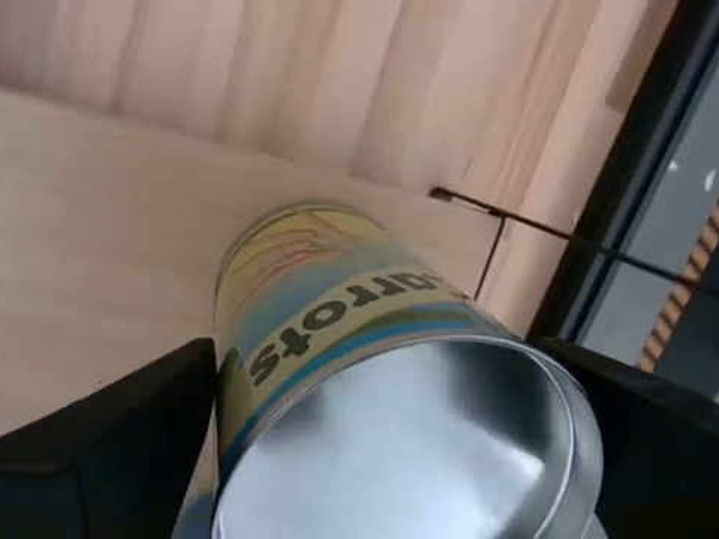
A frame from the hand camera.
> Check which of point column 325, row 370 and point column 207, row 291 is farther from the camera.
point column 207, row 291
> What is the distance between the camera and point column 345, row 467, in mm? Roughly is fine.
approx. 95 mm
> please estimate depth for point column 566, row 99
(Unit: mm) Roughly is fine.
approx. 237 mm
> Does the gap between the lens and point column 324, row 151 exceed 510 mm?
no
> Tell me the distance from the viewpoint to point column 556, row 193. (Unit: mm) Roughly is fine.
approx. 253 mm
> how about point column 632, row 334, is it farther than 600 mm from the camera
no
